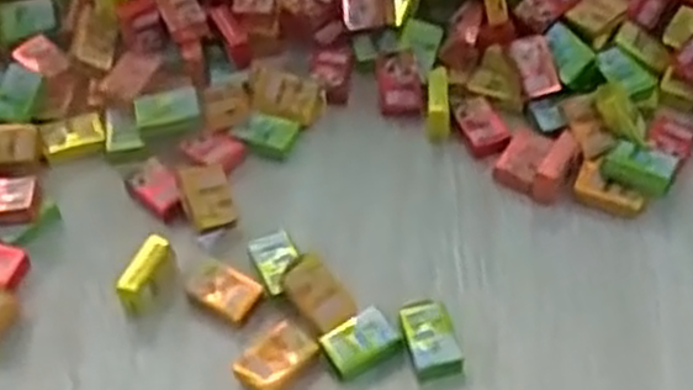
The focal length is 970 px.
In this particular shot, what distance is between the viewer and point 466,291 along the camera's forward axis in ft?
1.160

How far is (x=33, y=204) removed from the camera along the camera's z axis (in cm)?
36.8

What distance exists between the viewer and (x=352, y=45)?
42.8cm

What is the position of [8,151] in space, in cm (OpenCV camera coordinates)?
(-13.4, -1.7, 38.4)

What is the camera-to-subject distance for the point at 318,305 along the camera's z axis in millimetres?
341

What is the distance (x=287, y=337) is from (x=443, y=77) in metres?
0.132

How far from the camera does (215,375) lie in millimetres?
338

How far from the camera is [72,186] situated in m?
0.392

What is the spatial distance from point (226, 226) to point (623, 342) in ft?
0.497

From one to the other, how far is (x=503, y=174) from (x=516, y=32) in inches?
2.74

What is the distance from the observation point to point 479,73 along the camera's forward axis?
41.3cm

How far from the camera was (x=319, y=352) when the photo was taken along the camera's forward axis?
0.334 m

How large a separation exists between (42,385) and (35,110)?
0.400 feet

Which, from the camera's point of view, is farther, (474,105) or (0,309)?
(474,105)

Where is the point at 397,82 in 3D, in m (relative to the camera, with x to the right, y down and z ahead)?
(0.021, -0.047, 0.405)

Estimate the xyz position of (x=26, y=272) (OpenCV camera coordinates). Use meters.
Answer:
(-0.121, 0.029, 0.365)

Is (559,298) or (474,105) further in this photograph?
(474,105)

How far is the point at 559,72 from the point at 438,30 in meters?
0.055

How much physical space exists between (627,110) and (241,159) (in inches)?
6.15

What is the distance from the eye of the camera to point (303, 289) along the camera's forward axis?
34.2 centimetres

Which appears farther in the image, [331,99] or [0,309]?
[331,99]
